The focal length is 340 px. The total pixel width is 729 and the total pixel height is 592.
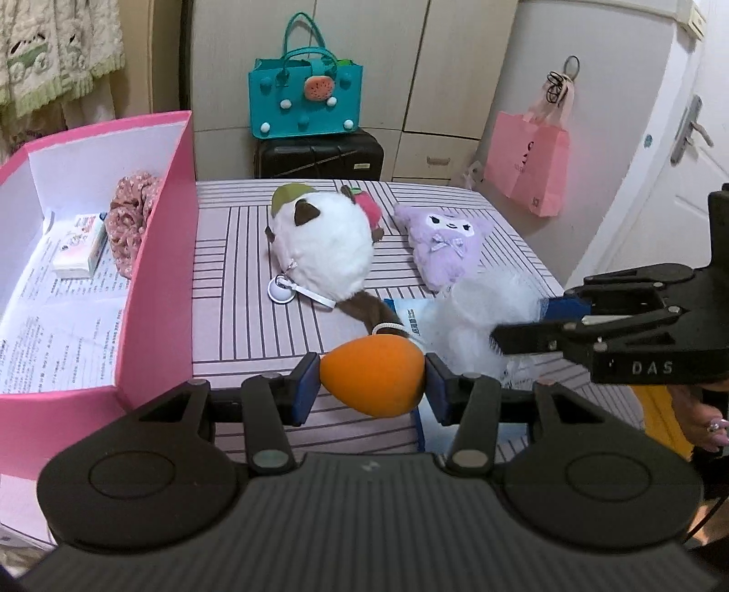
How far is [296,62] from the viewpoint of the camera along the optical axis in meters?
0.75

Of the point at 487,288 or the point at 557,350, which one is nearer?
the point at 557,350

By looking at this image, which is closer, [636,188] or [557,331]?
[557,331]

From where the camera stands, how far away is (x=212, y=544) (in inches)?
1.30

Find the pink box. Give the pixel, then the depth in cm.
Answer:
(160, 292), 13.4 cm

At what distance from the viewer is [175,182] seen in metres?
0.18

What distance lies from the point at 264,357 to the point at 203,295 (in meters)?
0.07

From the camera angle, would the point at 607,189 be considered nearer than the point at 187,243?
No

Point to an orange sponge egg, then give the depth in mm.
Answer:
(374,379), 131 mm

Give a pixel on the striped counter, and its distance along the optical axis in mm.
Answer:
[237, 328], 222 mm

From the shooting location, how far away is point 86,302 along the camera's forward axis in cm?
20.1

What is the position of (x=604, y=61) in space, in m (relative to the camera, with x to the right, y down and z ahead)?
(0.618, -0.575, 0.580)

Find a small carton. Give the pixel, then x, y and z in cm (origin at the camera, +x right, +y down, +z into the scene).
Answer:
(80,246), at (-24.8, -3.0, 21.5)

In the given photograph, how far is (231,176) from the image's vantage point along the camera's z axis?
0.99m

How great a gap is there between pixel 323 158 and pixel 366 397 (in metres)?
0.79

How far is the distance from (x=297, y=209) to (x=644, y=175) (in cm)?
85.3

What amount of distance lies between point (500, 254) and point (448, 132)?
93.3cm

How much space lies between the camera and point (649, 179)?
2.013 feet

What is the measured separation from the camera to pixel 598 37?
22.45 inches

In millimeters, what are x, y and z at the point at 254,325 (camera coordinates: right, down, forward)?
(-79, 31, 228)

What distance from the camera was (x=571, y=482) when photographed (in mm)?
43
